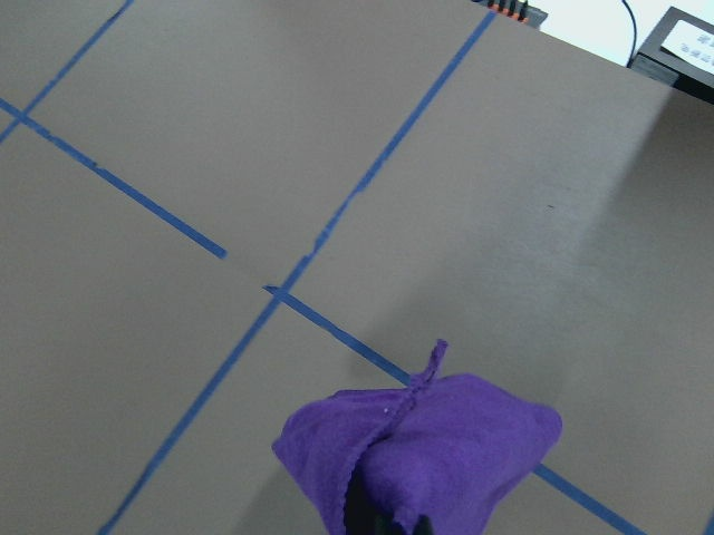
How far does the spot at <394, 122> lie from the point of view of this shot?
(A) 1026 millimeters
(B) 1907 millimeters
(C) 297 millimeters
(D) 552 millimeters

(D) 552 millimeters

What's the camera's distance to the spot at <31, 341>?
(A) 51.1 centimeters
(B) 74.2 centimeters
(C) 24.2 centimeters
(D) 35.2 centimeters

(A) 51.1 centimeters

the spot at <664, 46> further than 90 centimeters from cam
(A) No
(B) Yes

(A) No

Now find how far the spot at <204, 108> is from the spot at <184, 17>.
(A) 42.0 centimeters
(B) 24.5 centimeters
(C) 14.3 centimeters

(C) 14.3 centimeters

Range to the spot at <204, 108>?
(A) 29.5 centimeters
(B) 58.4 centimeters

(B) 58.4 centimeters

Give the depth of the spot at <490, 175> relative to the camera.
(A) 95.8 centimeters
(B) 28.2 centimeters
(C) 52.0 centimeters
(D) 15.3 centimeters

(C) 52.0 centimeters

